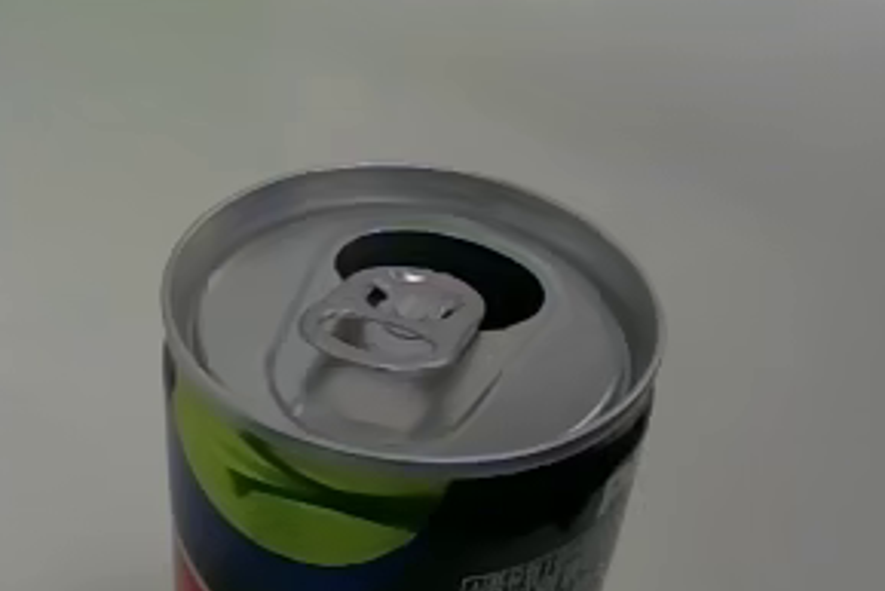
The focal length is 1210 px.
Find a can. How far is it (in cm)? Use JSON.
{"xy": [402, 473], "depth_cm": 10.9}
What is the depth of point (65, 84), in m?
0.382
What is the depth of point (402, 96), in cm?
38.6
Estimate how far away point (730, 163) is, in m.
0.361
